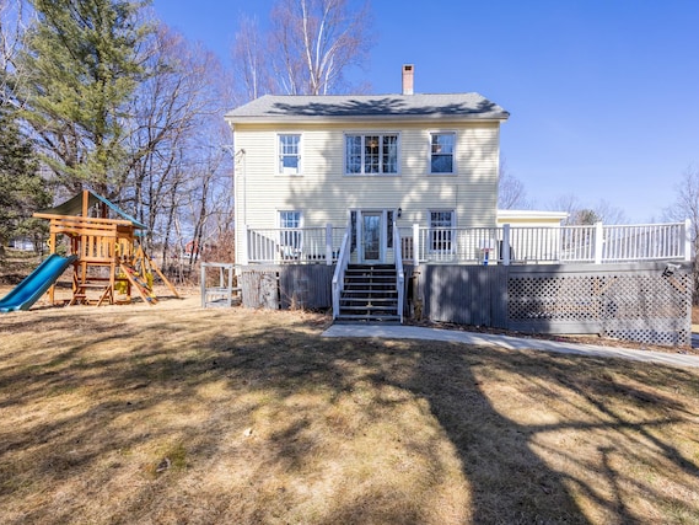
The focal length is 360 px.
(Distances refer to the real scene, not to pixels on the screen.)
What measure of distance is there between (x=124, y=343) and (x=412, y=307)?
601cm

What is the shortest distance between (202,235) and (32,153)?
10.5 m

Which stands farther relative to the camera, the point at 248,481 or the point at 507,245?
the point at 507,245

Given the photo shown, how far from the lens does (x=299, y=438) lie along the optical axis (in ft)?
9.72

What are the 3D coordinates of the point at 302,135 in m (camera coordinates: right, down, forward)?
(-1.70, -4.68, 13.27)

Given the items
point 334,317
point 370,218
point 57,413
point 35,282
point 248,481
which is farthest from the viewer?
point 370,218

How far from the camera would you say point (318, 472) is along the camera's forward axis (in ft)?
8.26

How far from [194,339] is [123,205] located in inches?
652

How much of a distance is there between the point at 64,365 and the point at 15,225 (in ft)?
45.8

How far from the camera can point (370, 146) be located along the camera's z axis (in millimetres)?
13204

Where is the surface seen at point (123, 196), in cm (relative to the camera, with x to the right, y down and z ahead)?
(-1227, -362, 1992)

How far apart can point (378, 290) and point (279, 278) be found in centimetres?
261

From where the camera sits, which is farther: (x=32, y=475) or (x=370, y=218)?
(x=370, y=218)

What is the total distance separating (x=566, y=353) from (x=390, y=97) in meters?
12.8

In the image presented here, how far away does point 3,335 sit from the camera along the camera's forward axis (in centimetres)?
578

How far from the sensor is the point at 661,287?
314 inches

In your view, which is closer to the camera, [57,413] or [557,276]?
[57,413]

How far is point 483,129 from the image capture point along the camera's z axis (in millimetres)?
12668

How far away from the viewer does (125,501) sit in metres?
2.23

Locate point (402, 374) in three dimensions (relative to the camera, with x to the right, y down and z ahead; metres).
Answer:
(0.66, 1.37, 4.37)

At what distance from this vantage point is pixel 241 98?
2459 cm

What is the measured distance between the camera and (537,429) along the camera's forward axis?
3178 mm

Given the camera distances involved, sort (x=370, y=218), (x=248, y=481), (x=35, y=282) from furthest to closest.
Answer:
1. (x=370, y=218)
2. (x=35, y=282)
3. (x=248, y=481)
